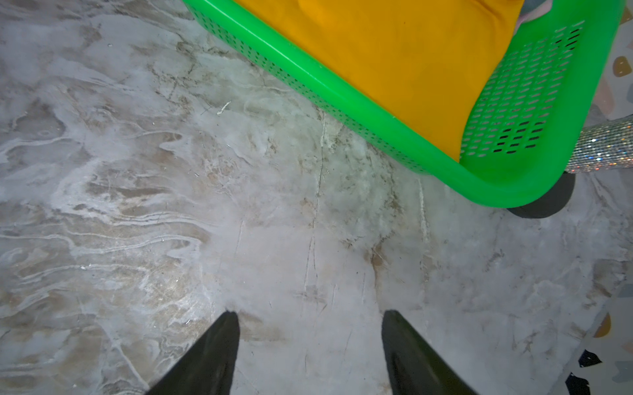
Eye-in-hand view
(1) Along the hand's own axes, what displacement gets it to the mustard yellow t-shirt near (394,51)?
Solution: 6.6 cm to the right, 10.6 cm up and 15.2 cm forward
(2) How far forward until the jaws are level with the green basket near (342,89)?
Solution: 9.0 cm
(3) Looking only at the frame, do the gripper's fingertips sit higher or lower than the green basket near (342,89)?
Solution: Lower
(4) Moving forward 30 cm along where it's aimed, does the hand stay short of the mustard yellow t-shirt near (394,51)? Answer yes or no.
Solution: No
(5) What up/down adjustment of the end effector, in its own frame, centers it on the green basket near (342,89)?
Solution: 8.2 cm up
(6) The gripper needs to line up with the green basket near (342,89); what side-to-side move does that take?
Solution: 1.7 cm to the right
